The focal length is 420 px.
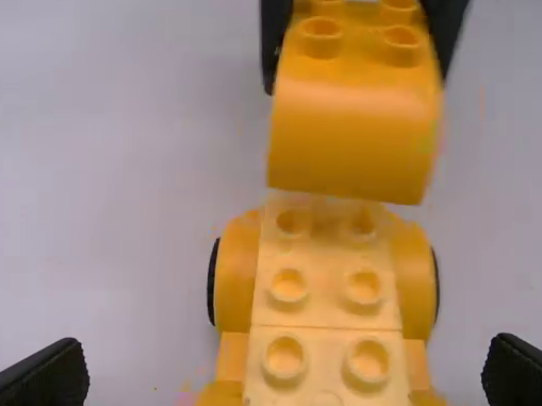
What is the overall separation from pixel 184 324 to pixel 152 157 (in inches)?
3.20

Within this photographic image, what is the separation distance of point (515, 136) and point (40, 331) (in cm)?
20.1

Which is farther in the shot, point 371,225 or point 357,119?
point 371,225

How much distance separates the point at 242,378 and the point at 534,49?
23.6cm

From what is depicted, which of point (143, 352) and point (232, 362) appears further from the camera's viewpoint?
point (143, 352)

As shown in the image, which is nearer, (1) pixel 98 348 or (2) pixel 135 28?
(1) pixel 98 348

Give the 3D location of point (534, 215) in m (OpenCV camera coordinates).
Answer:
(0.099, 0.005, 0.152)

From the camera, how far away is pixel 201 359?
125 millimetres

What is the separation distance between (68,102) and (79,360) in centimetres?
15.9

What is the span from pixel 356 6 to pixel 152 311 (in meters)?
0.108

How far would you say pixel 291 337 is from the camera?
84mm

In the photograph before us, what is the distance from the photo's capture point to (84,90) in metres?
0.220

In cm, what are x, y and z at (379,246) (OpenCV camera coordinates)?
(2.6, 1.1, 10.0)

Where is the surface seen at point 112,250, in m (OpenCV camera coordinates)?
(-0.058, 0.017, 0.152)

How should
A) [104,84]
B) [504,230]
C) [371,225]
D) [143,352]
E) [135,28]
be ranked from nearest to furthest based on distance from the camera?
1. [371,225]
2. [143,352]
3. [504,230]
4. [104,84]
5. [135,28]

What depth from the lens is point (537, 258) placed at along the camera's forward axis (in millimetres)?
140

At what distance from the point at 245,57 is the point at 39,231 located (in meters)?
0.139

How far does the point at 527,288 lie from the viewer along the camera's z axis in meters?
0.133

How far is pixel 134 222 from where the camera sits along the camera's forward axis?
0.527ft

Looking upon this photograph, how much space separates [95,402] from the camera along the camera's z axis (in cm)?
11.9

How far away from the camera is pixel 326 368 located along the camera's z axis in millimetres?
82

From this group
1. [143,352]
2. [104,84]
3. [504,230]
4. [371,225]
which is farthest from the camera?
[104,84]

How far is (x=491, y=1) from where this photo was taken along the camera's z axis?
261 mm
